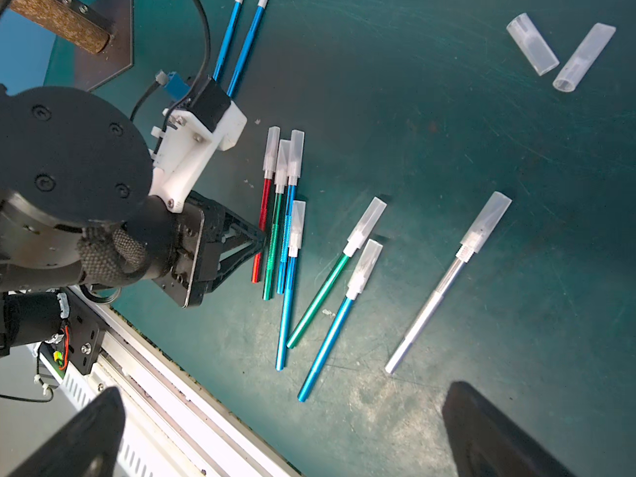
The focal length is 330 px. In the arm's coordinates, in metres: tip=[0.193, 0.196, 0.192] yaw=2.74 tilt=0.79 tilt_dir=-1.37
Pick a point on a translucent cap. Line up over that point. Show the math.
Translucent cap: pixel (298, 209)
Going straight down, the gripper lands at: (398, 331)
Error right in the picture ≈ -0.080 m
Error up in the picture ≈ 0.094 m
Picture right, in the arm's axes = (cos(yaw), sin(yaw)) = (cos(2.74), sin(2.74)) = (-0.920, 0.391)
Picture up, in the arm's axes = (-sin(yaw), cos(yaw)) = (-0.391, -0.920)
Move = error right · picture right + error up · picture up = -0.080 · (-0.920, 0.391) + 0.094 · (-0.391, -0.920) = (0.037, -0.118) m
Target = tip + move = (0.193, 0.196) + (0.037, -0.118) = (0.230, 0.078) m
Length of the move = √(0.037² + (-0.118)²) = 0.124 m
Lined up before moving (within 0.02 m)? 0.124 ≥ 0.02, so no
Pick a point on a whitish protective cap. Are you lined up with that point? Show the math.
Whitish protective cap: pixel (370, 218)
Going straight down, the gripper lands at: (398, 331)
Error right in the picture ≈ -0.016 m
Error up in the picture ≈ 0.082 m
Picture right, in the arm's axes = (cos(yaw), sin(yaw)) = (cos(2.74), sin(2.74)) = (-0.920, 0.391)
Picture up, in the arm's axes = (-sin(yaw), cos(yaw)) = (-0.391, -0.920)
Move = error right · picture right + error up · picture up = -0.016 · (-0.920, 0.391) + 0.082 · (-0.391, -0.920) = (-0.017, -0.082) m
Target = tip + move = (0.193, 0.196) + (-0.017, -0.082) = (0.176, 0.114) m
Length of the move = √((-0.017)² + (-0.082)²) = 0.084 m
Lined up (within 0.02 m)? 0.084 ≥ 0.02, so no
